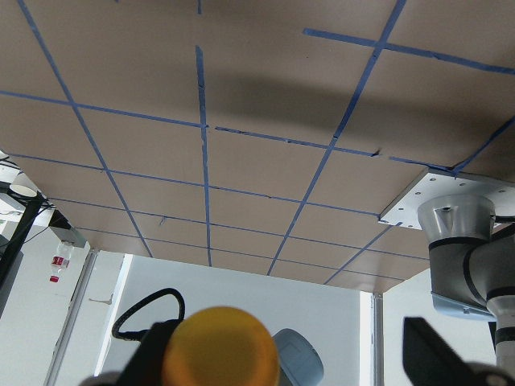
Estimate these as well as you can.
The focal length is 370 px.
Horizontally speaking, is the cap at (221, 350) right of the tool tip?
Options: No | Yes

No

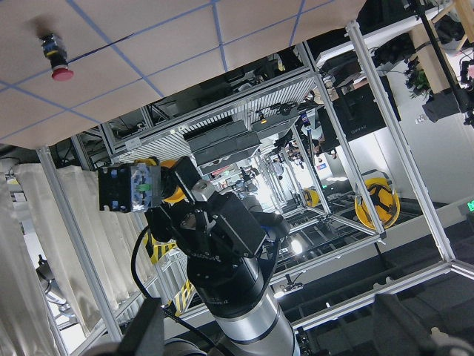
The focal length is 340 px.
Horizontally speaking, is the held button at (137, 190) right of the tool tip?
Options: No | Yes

No

